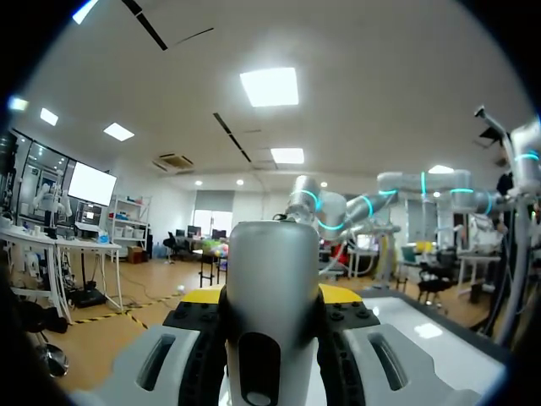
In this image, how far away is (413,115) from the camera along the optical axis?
1.67 metres

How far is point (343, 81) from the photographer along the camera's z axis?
151.3cm

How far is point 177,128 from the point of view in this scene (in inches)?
98.91

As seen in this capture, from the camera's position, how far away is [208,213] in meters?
5.91

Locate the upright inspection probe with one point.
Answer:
(272, 263)

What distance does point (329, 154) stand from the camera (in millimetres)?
3299

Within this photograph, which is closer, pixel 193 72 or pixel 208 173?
pixel 193 72

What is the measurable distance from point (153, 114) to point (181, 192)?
4.14 m

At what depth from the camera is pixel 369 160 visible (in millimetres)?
3250

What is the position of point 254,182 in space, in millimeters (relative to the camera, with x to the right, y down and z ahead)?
(-564, -759, 5019)

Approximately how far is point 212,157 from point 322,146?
92.54 inches

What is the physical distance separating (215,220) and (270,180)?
96.19 inches

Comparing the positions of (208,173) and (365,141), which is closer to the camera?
(365,141)

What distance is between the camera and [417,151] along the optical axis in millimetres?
2500

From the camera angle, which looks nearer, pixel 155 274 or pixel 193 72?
pixel 193 72

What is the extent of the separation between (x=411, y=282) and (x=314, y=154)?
344.9 centimetres

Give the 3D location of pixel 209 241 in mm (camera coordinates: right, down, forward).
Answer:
(-934, 462, 2409)

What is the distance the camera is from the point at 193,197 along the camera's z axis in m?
6.03
